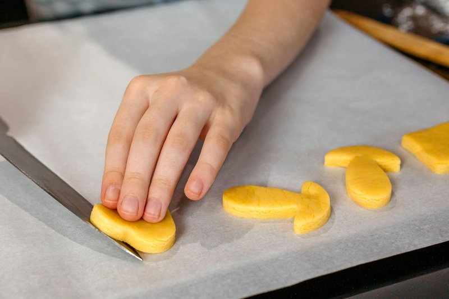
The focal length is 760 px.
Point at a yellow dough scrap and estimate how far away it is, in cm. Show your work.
Pixel: (135, 230)
Opposite edges: (90, 217), (173, 240)
Size in the image = sqrt((173 - 90)^2 + (240 - 217)^2) = 86 px
True size ≈ 5.0 cm
Depth = focal length * true size / size in the image = 760 * 5.0 / 86 = 44.2 cm
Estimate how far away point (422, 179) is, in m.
0.51
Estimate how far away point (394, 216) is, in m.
0.47
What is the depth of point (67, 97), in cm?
61.0
